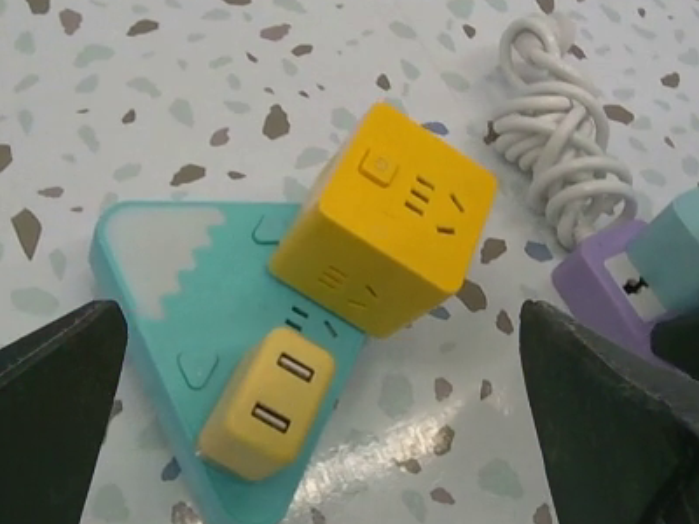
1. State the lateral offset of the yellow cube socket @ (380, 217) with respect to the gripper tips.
right: 1.7 centimetres
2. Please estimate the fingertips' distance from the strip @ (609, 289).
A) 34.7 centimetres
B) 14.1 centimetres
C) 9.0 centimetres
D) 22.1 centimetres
D
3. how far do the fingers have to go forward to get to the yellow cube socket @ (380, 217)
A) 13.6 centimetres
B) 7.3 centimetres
B
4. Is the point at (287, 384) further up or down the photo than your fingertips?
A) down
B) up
A
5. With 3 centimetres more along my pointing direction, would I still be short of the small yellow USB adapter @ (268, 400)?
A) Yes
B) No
B
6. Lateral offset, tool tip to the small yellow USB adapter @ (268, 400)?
left: 1.9 centimetres
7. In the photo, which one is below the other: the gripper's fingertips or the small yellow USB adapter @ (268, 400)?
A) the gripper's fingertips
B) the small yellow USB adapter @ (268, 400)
B
